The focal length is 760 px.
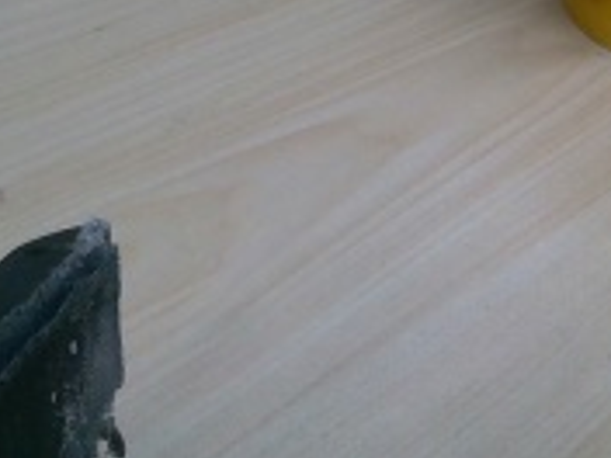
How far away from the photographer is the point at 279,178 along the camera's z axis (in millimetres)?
224

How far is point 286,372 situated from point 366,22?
5.64 inches

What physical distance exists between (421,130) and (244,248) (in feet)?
0.229

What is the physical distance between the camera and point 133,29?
27.2cm

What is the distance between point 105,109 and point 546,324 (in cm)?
15.1

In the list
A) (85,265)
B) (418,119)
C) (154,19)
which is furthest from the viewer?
(154,19)

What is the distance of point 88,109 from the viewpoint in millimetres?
245

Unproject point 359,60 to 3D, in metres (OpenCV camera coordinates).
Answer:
(0.019, -0.058, 0.258)

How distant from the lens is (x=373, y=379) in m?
0.182

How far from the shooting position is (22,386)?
2.81 inches

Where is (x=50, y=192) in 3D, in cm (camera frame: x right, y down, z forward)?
(-7.4, -1.1, 22.3)

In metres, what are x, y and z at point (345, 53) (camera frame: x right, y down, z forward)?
(0.014, -0.061, 0.260)

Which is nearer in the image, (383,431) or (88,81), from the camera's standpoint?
(383,431)

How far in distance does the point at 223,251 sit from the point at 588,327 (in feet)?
0.321

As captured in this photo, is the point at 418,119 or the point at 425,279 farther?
the point at 418,119

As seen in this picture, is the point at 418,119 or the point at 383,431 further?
the point at 418,119

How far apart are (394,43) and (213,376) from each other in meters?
0.139

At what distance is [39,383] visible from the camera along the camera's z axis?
0.246ft

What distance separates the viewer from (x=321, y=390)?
18.1 centimetres

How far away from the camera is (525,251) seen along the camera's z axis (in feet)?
0.671

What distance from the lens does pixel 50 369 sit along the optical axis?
0.077m

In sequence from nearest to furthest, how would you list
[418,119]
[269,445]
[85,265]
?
[85,265] → [269,445] → [418,119]

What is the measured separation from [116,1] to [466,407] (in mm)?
197
